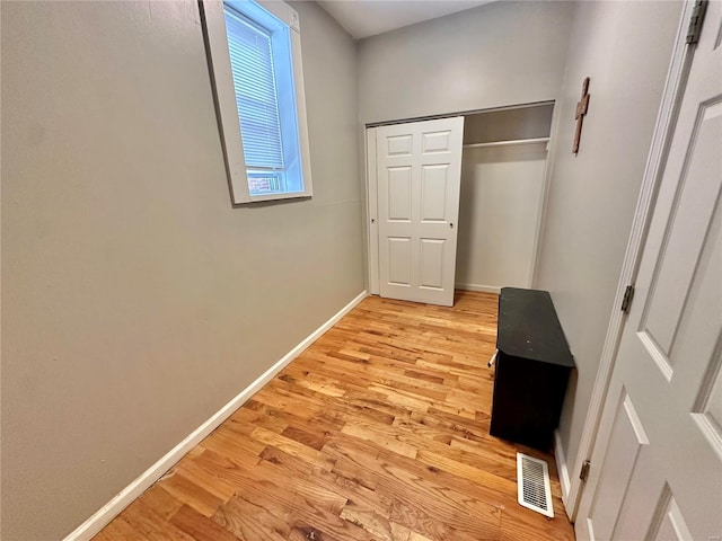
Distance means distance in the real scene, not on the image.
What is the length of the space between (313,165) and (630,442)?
7.52 ft

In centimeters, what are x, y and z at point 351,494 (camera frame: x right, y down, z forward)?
(-4, 99, 123)

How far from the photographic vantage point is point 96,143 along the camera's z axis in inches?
40.5

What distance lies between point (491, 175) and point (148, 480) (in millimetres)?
3613

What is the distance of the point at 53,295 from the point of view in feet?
3.16

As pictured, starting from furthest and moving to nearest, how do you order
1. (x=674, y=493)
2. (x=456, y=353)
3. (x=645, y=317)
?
1. (x=456, y=353)
2. (x=645, y=317)
3. (x=674, y=493)

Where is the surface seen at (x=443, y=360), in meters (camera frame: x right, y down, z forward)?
(0.64, 0.69, 2.14)

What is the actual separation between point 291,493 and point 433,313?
206 centimetres

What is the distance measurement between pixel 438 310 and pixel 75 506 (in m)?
2.77

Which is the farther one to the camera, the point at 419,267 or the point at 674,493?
the point at 419,267

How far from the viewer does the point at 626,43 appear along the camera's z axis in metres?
0.96

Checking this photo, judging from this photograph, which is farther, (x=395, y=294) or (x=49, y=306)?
(x=395, y=294)

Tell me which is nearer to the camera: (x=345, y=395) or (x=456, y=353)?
(x=345, y=395)

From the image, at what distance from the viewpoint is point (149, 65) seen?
116 centimetres

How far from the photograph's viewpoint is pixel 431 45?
2.46 meters

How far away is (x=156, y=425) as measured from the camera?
1.32 meters

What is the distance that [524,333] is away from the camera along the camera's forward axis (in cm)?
148

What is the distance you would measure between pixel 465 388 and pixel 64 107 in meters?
2.33

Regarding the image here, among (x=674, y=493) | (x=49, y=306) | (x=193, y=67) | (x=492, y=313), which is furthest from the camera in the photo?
(x=492, y=313)

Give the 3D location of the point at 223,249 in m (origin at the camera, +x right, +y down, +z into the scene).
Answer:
(-0.77, -0.12, 1.57)

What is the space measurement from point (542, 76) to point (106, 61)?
110 inches

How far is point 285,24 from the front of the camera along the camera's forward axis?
183 cm

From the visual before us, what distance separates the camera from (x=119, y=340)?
1.16 m
